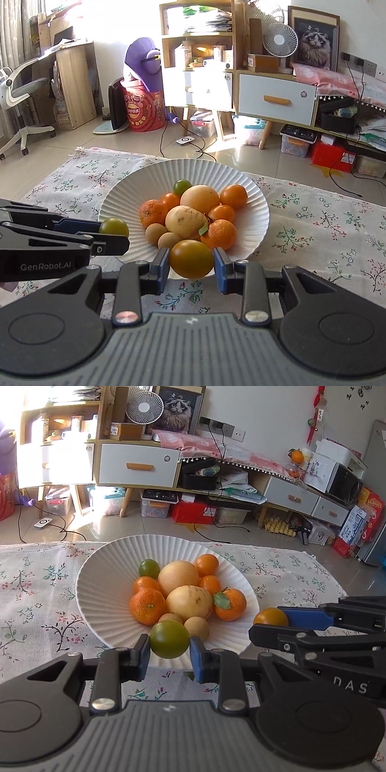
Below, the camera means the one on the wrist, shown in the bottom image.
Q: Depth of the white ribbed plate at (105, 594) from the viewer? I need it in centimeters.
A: The depth is 23 centimeters.
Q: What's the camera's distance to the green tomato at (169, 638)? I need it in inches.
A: 6 inches.
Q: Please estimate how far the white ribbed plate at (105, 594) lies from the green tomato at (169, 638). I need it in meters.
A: Approximately 0.12 meters.
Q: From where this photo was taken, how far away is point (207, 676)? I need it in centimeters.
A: That's 10 centimeters.
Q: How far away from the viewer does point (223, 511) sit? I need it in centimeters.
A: It's 124 centimeters away.
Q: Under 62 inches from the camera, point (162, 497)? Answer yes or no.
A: yes
